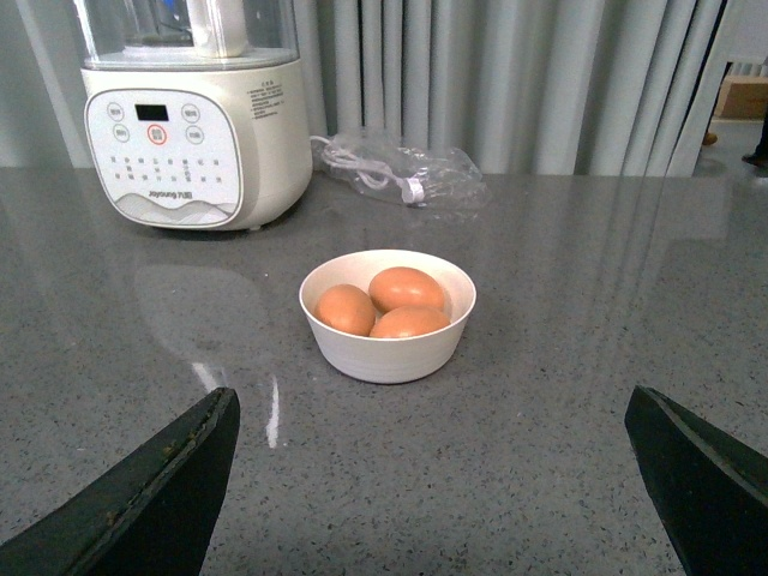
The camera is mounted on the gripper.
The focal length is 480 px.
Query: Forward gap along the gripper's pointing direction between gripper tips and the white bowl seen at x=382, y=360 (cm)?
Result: 15.9 centimeters
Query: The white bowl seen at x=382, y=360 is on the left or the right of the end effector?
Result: Left
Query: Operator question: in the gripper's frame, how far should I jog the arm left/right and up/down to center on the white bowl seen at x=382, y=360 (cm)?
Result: 1.0 centimeters left and 11.3 centimeters down
